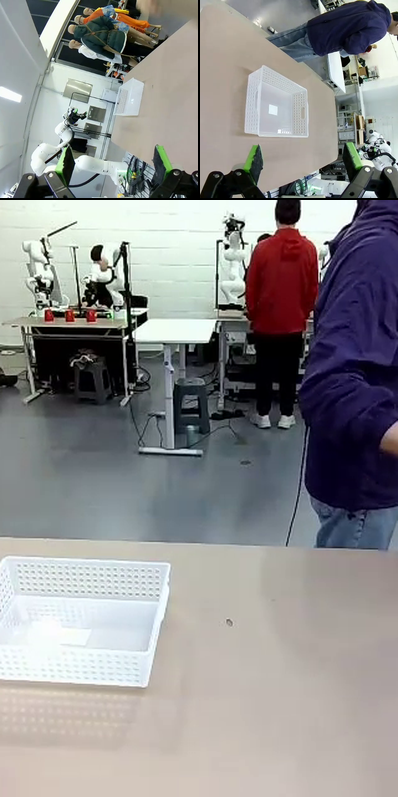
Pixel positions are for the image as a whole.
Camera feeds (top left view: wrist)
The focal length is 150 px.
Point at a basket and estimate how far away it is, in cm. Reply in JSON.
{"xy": [121, 102], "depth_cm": 101.7}
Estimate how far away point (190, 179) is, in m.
0.087
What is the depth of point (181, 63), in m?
0.519
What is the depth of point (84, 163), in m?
0.918
